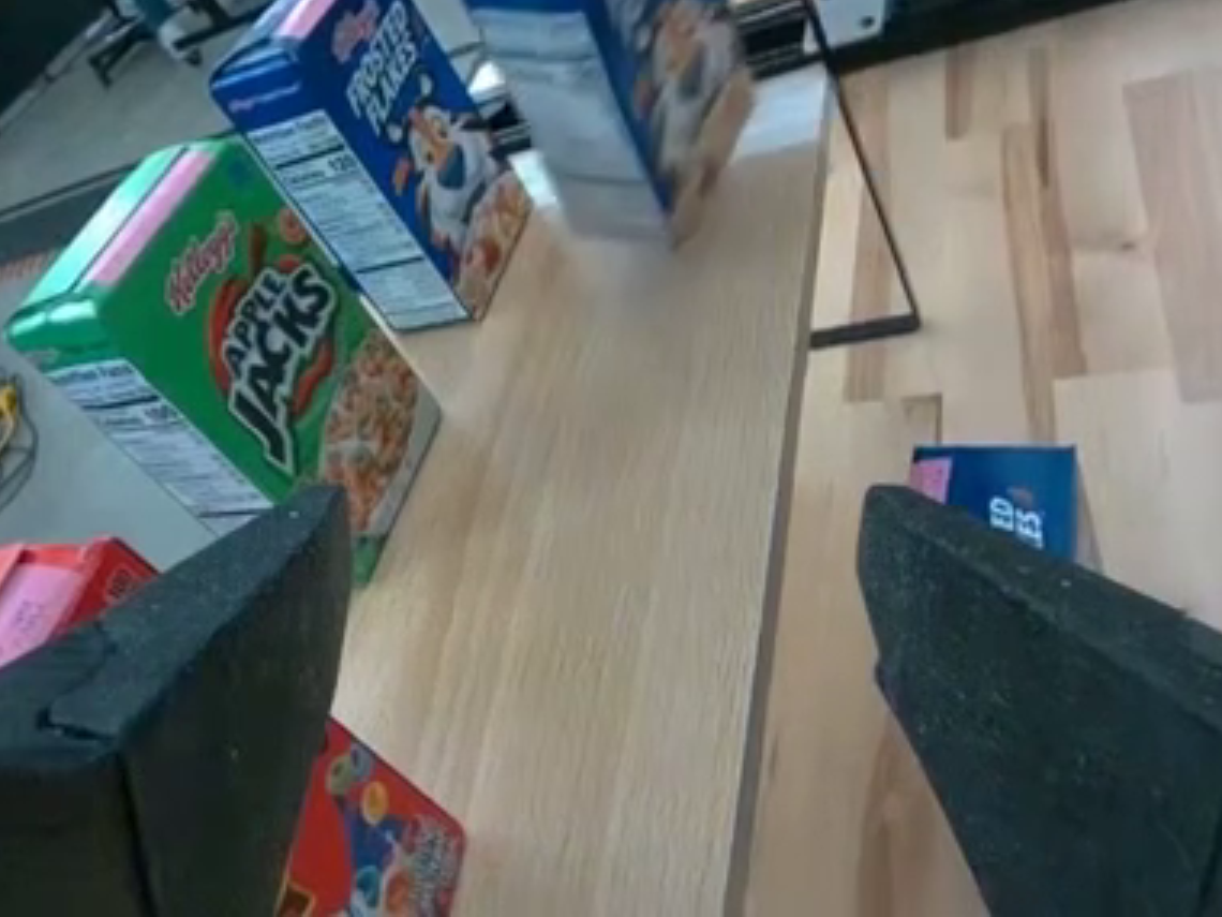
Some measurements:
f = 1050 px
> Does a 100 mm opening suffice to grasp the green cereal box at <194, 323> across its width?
yes
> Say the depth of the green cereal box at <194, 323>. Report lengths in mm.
276
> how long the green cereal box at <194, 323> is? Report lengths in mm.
125
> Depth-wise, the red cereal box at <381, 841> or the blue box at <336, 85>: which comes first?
red cereal box
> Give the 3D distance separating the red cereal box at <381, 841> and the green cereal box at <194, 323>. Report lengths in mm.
137
